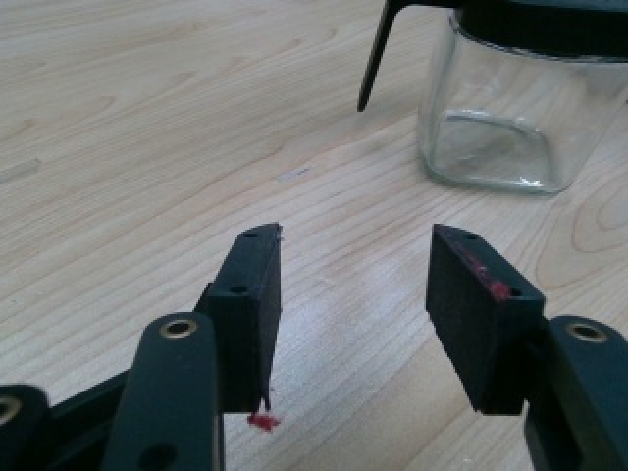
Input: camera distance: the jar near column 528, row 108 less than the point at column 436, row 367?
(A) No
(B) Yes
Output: A
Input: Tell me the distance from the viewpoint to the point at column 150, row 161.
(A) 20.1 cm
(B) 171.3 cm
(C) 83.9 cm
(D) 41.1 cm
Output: A
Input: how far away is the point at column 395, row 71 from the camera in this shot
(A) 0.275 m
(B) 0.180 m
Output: A
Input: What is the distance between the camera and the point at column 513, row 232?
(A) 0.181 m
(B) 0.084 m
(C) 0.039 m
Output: A
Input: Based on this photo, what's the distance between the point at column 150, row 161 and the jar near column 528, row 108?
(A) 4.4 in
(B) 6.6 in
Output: B
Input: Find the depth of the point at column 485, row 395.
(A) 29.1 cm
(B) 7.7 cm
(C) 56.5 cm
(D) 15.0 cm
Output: B
